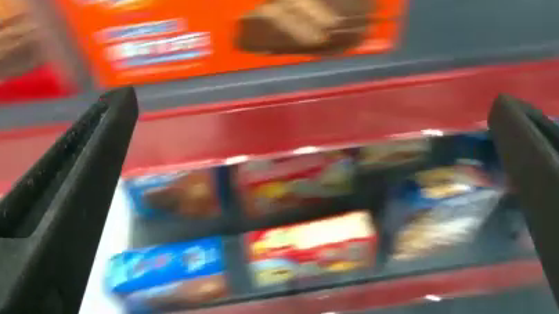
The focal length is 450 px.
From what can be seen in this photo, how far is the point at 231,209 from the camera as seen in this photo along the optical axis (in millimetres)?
603

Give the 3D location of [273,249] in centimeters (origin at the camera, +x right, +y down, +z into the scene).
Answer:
(-0.7, 10.3, 51.5)

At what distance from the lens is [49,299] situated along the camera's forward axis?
83mm

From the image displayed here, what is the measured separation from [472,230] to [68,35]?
1.599 feet

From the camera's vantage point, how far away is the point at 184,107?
257mm

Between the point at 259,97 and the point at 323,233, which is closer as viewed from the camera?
the point at 259,97

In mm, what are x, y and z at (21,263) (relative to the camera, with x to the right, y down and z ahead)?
(-43, 18, 76)

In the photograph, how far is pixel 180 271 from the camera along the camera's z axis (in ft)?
1.641

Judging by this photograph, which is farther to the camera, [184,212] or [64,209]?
[184,212]

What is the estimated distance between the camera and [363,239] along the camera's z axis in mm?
516

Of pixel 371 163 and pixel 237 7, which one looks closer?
pixel 237 7

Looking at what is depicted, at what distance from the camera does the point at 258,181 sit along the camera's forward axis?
563mm

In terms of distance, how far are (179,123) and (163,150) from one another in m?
0.019

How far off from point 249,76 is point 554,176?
0.625ft

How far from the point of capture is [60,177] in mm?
96

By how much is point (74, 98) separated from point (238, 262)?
36.6 cm

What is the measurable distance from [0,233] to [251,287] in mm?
505

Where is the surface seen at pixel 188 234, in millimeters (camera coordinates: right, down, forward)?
(-115, 98, 584)

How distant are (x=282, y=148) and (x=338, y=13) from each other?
0.084m

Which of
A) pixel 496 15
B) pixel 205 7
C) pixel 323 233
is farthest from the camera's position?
pixel 323 233

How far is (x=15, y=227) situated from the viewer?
0.085m

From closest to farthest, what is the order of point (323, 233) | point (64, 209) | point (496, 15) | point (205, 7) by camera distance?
1. point (64, 209)
2. point (205, 7)
3. point (496, 15)
4. point (323, 233)

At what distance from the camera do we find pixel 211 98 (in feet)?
0.848
